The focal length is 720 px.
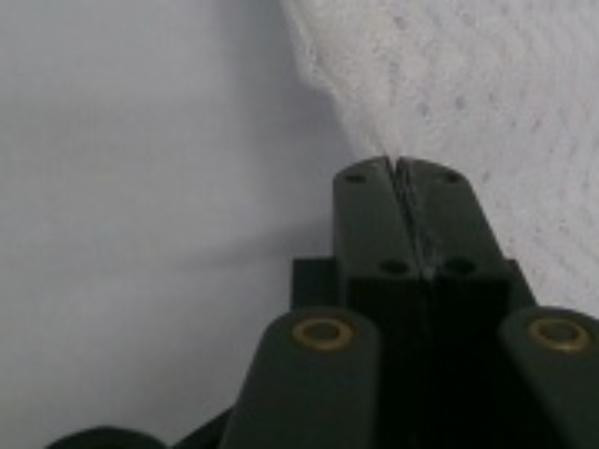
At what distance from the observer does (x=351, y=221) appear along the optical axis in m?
0.096

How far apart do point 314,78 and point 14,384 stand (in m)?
0.071

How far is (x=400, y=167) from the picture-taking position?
0.121 m

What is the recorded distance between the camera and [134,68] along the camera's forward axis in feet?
0.419

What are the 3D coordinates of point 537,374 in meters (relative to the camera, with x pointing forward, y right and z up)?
(0.069, 0.023, -0.014)

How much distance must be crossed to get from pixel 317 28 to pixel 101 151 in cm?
4.4

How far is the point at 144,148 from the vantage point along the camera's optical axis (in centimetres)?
12.7

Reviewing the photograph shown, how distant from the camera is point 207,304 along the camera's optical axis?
0.129 metres

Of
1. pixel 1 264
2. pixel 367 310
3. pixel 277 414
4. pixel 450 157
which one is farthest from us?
pixel 450 157

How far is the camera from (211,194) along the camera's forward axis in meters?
0.131

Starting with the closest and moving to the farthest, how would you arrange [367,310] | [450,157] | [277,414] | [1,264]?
[277,414] → [367,310] → [1,264] → [450,157]

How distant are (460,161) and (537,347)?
78mm

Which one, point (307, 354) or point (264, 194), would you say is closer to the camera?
point (307, 354)

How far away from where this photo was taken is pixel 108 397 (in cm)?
12.3

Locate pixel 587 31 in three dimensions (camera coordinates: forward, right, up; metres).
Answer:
(0.163, 0.066, 0.044)

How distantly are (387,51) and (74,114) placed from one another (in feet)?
0.195

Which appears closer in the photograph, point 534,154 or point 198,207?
point 198,207

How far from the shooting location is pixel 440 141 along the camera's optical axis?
0.144m

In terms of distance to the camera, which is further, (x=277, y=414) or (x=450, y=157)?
(x=450, y=157)

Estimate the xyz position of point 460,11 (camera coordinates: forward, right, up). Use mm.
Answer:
(151, 34, 45)

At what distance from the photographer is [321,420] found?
6.4 centimetres

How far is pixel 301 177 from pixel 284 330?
0.062 meters

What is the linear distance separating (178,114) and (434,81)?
0.170 ft
